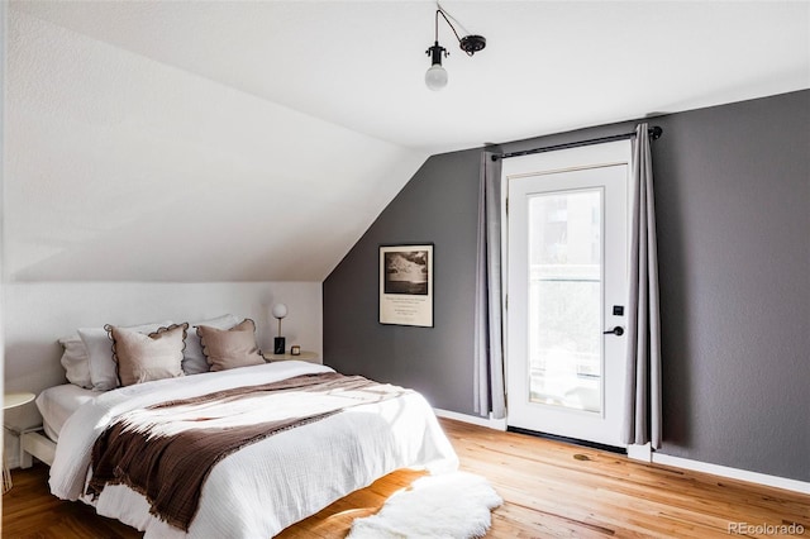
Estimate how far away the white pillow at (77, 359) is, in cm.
354.7
